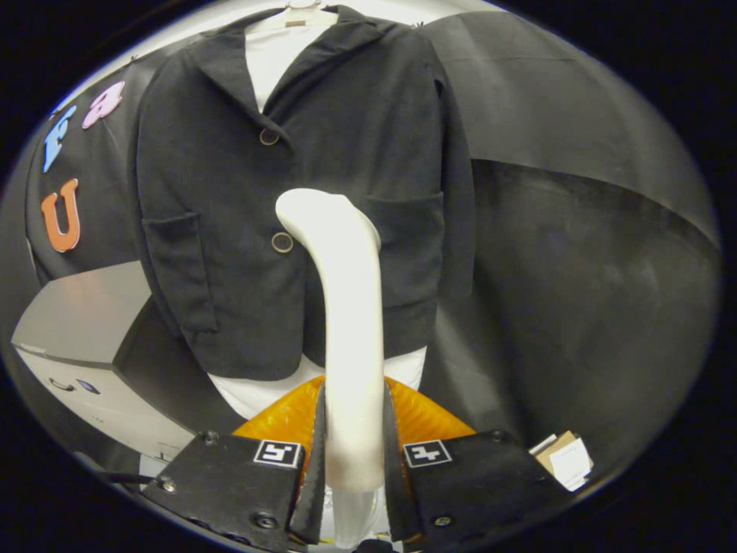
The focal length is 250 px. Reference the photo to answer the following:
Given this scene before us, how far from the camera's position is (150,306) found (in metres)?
0.241

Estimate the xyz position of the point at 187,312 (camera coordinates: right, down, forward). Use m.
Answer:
(-0.211, 0.048, 0.229)

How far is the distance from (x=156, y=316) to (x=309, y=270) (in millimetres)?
256

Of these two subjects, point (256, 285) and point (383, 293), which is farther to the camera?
point (383, 293)

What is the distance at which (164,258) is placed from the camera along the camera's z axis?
0.199 metres

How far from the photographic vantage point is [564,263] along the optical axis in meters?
0.386

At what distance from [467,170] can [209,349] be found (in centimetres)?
41.3

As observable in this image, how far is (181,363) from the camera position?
0.295 m

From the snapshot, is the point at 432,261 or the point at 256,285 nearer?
the point at 256,285

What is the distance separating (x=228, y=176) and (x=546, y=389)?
85.0cm

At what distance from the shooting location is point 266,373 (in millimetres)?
268

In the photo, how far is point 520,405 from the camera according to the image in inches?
23.12

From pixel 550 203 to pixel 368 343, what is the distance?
0.489m

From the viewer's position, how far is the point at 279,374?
268mm

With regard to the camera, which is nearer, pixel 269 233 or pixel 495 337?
pixel 269 233

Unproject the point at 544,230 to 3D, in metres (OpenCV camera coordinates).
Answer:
(0.366, -0.110, 0.408)

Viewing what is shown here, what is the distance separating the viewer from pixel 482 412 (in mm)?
755
